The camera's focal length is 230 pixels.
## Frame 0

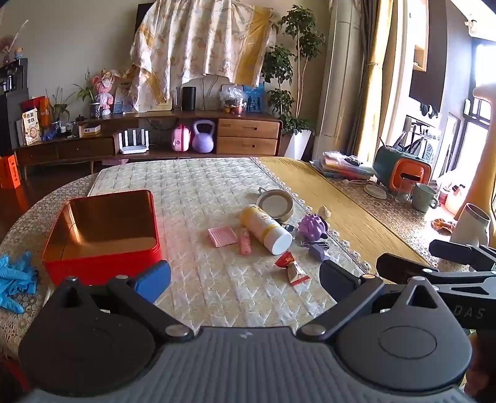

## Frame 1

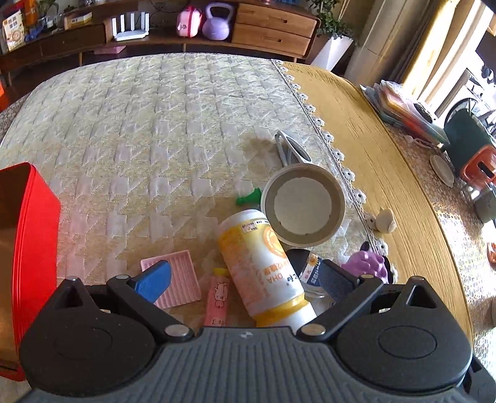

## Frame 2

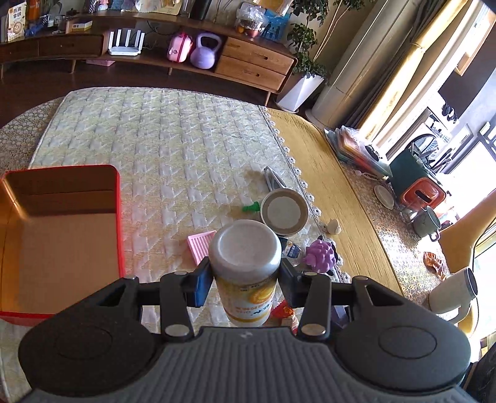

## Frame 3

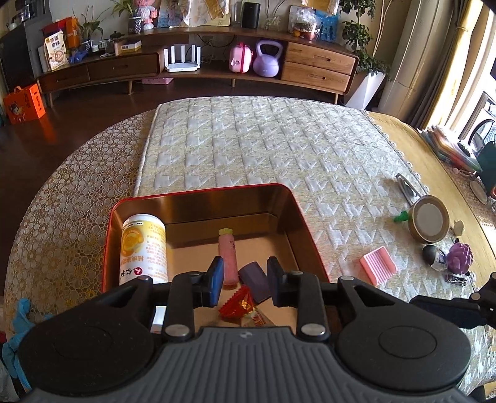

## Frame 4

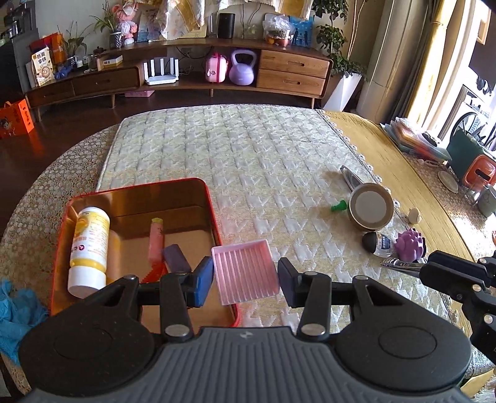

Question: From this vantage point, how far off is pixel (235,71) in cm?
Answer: 141.2 centimetres.

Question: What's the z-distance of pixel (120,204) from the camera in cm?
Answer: 27.3 centimetres.

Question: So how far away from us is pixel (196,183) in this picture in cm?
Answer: 27.9 centimetres.

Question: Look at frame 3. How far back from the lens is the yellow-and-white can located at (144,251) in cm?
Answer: 18.6 centimetres.

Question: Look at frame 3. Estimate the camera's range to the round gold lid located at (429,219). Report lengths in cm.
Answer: 27.8 centimetres.

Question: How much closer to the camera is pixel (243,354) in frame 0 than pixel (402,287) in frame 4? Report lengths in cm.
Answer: 21.8 centimetres.

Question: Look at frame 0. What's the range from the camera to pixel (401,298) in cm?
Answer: 6.6 centimetres.

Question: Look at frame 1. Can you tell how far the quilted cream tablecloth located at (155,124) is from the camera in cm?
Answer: 26.9 centimetres.

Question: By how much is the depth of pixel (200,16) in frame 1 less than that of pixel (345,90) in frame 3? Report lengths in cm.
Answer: 38.0 centimetres.

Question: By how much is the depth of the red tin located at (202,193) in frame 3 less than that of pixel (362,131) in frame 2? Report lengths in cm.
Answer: 135.6 centimetres.

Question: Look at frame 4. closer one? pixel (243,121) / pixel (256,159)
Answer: Pixel (256,159).

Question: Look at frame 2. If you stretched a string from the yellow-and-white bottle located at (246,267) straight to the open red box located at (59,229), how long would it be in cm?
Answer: 27.3 centimetres.

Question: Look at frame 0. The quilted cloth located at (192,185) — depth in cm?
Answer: 59.0 centimetres.

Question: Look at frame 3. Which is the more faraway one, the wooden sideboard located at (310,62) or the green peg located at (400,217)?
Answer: The wooden sideboard.

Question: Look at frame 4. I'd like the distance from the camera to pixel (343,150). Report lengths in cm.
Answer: 47.4 centimetres.

